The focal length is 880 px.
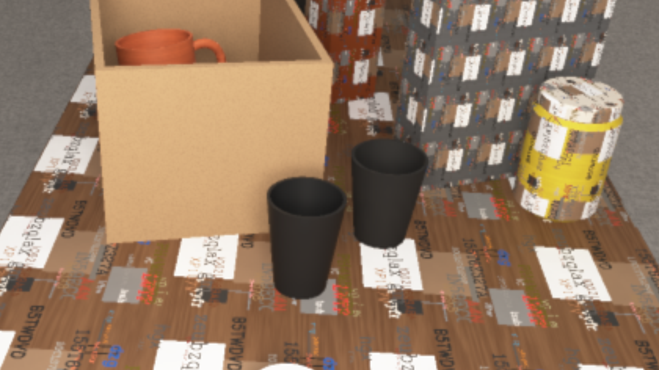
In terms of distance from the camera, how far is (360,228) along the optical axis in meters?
0.825

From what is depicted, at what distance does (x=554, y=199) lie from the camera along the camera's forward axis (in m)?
0.878

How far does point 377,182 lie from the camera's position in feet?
2.568

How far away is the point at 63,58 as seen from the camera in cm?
281.6

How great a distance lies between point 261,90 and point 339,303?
0.194 metres

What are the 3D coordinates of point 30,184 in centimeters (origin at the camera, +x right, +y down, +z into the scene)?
(-30.1, -0.1, 87.6)

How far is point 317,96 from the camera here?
0.775m

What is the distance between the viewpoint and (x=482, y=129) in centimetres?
91.5

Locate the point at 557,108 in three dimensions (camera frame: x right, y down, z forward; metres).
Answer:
(0.213, -0.070, 0.843)

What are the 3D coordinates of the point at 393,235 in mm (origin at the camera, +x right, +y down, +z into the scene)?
(59, 47, 820)

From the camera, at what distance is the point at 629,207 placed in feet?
7.482

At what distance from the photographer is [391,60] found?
1229 millimetres

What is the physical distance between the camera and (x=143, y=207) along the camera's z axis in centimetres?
78.8
